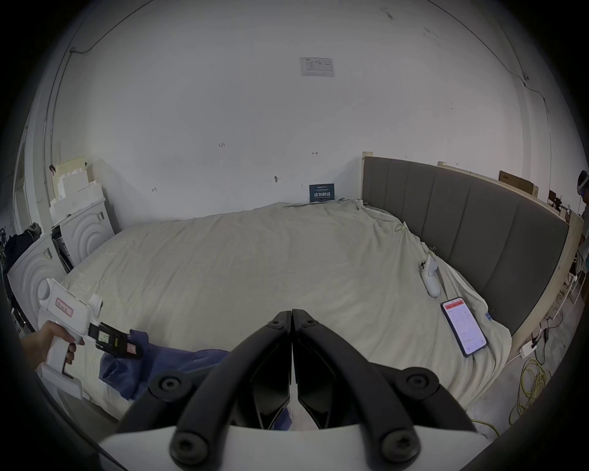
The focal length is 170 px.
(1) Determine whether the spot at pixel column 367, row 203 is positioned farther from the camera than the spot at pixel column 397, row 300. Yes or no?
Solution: Yes.
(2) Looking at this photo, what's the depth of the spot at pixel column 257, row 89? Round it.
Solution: Close to 0.84 metres.
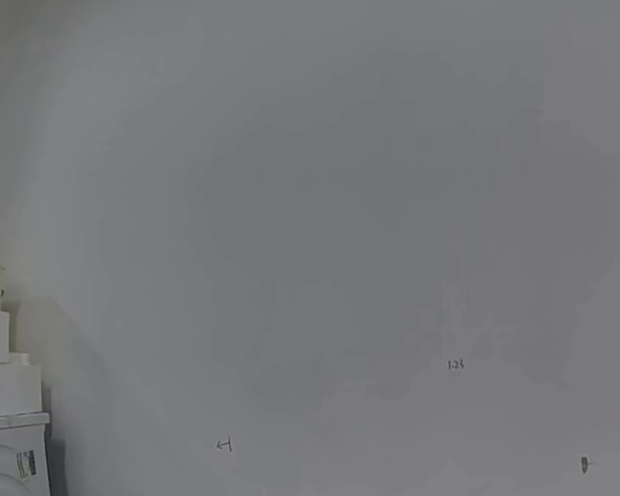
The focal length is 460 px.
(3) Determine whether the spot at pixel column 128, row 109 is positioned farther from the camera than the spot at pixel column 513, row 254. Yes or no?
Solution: Yes.
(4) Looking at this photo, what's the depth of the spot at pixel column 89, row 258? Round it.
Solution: Close to 1.46 metres.
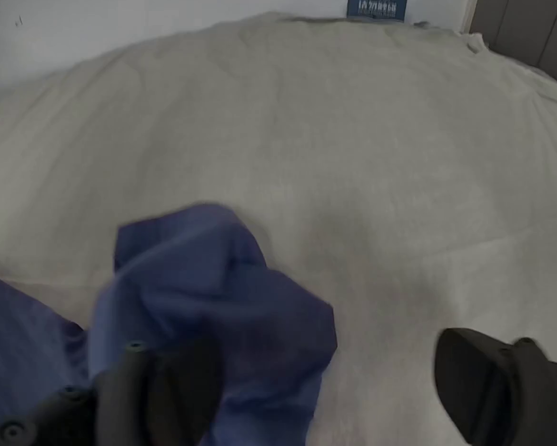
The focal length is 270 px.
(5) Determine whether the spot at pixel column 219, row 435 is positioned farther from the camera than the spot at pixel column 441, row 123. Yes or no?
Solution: No.
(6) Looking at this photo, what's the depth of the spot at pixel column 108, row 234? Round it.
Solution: Close to 0.19 metres.
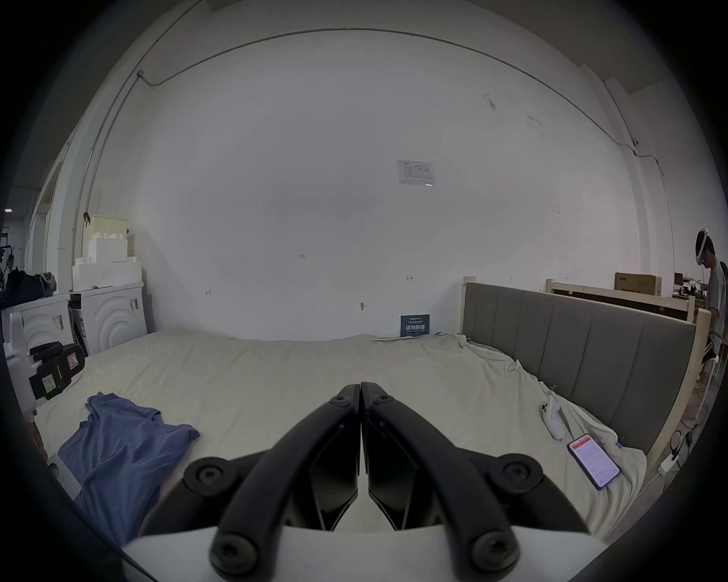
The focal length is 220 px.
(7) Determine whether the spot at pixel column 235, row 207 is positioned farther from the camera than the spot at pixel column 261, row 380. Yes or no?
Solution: Yes.
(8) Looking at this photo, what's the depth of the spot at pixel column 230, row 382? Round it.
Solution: Close to 0.61 metres.
